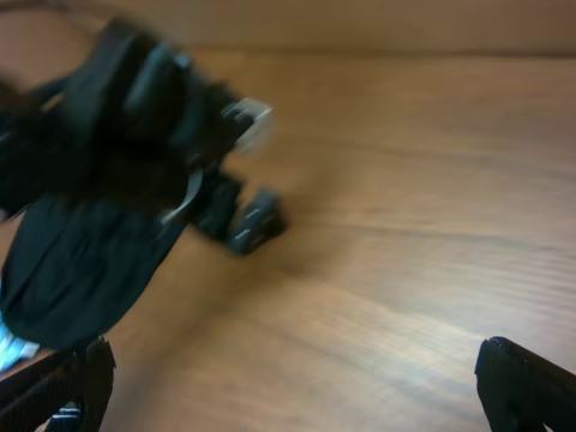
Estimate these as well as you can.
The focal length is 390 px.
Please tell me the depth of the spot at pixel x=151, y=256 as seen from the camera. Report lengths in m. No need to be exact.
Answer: 0.64 metres, roughly.
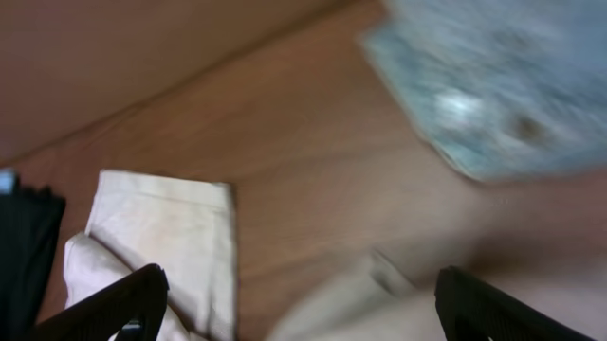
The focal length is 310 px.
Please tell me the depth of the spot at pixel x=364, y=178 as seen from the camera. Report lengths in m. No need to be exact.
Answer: 0.30 metres, roughly.
